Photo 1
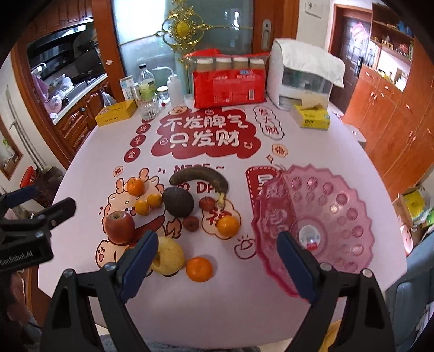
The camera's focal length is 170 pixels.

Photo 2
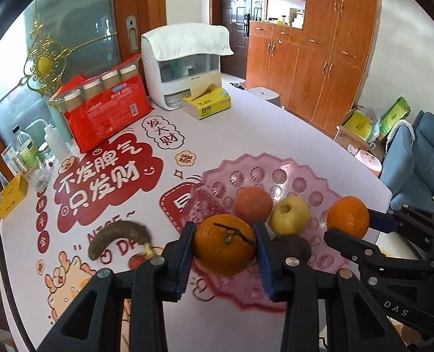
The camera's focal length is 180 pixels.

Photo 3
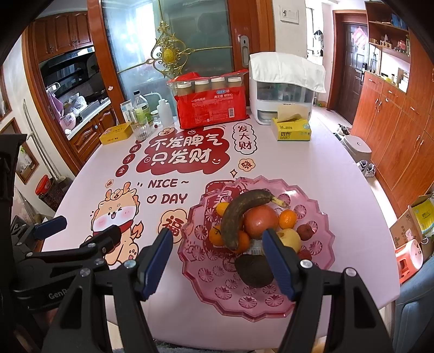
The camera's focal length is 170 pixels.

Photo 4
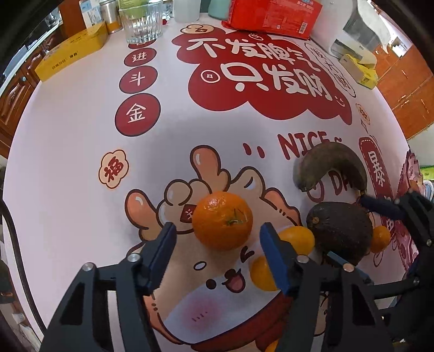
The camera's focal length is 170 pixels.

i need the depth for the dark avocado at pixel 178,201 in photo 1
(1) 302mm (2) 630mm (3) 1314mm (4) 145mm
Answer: (1) 302mm
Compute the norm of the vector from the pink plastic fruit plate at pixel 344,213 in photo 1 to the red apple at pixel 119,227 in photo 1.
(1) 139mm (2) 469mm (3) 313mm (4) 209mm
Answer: (2) 469mm
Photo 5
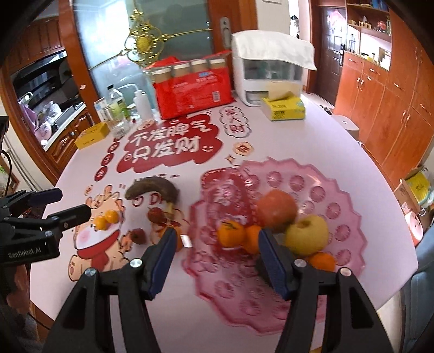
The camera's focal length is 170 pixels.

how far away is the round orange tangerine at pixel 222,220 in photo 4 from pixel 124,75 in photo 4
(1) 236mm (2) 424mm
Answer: (1) 236mm
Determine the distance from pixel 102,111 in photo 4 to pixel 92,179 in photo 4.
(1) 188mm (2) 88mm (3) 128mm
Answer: (2) 88mm
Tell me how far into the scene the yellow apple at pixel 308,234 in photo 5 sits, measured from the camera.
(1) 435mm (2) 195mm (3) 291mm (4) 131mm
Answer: (2) 195mm
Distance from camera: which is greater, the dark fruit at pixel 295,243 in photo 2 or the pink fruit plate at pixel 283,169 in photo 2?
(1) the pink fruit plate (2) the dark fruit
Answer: (1) the pink fruit plate
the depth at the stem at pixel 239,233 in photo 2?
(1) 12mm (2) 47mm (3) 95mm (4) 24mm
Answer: (3) 95mm
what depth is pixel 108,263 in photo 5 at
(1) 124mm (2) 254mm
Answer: (2) 254mm
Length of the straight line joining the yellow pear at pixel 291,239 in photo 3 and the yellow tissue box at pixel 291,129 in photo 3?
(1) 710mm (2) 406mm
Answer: (2) 406mm
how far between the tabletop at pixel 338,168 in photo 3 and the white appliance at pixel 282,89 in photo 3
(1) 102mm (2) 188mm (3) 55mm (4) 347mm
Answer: (4) 347mm
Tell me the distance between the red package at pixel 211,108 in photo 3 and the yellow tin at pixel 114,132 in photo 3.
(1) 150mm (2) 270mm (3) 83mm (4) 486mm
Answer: (4) 486mm
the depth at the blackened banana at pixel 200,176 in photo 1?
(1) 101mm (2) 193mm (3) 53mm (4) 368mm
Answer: (4) 368mm
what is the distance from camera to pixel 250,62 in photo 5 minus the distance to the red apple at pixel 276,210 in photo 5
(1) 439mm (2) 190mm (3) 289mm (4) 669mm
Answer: (2) 190mm
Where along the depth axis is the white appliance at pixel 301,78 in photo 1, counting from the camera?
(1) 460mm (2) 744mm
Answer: (1) 460mm
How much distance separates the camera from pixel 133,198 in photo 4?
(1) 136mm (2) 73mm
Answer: (1) 136mm
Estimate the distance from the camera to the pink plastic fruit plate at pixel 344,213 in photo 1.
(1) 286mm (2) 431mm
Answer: (1) 286mm
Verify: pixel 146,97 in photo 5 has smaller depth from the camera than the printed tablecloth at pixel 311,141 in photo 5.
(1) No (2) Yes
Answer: (1) No
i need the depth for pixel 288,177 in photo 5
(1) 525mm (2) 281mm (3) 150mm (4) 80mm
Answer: (2) 281mm
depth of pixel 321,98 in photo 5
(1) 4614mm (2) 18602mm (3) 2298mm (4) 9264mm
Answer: (3) 2298mm
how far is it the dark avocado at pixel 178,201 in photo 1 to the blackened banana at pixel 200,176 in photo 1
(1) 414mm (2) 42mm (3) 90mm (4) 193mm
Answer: (3) 90mm
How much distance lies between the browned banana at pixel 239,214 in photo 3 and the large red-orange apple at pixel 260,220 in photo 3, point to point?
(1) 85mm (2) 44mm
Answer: (2) 44mm
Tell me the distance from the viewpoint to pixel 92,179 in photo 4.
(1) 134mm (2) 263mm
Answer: (1) 134mm
